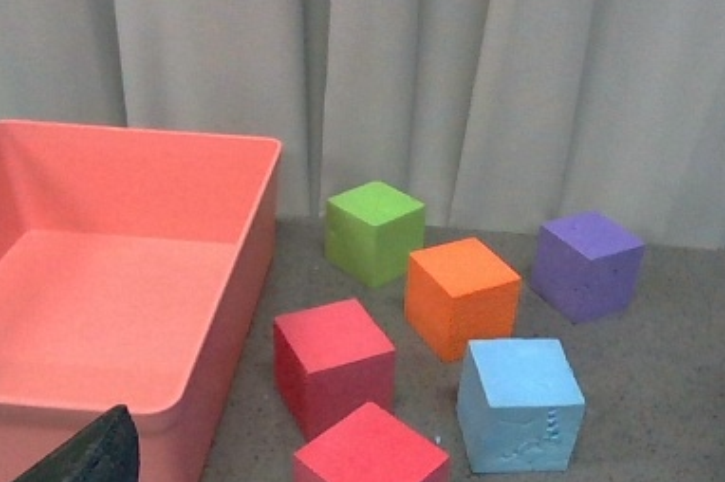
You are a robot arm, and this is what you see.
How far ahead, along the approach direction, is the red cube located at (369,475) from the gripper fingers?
I'd say 20.6 centimetres.
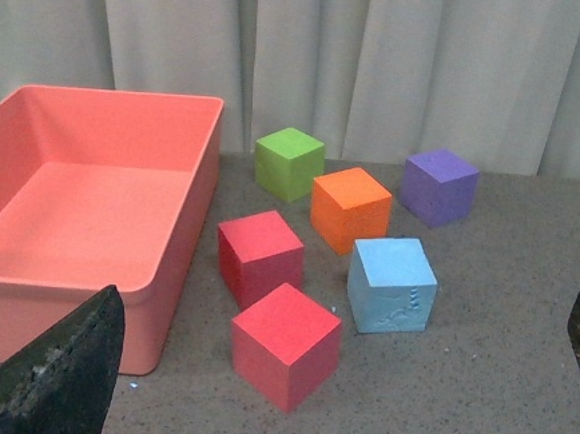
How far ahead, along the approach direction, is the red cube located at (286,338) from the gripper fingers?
I'd say 20.2 centimetres.
